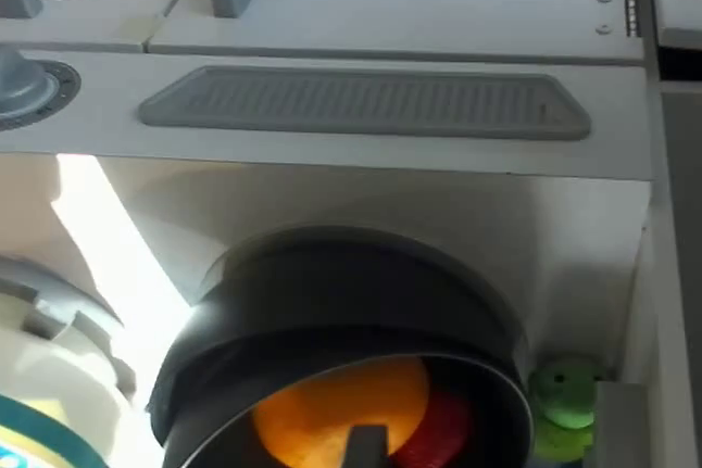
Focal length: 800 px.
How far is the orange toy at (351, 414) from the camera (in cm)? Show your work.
Physical size ≈ 7.4 cm
Endpoints: (266, 449), (429, 384)
Size in the image = √((429 - 266)² + (449 - 384)²) = 175 px
Depth = focal length · physical size / size in the image = 800 · 7.4 / 175 = 33.8 cm
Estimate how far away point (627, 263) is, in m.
0.34
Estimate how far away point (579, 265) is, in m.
0.34
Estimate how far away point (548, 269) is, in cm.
34.8
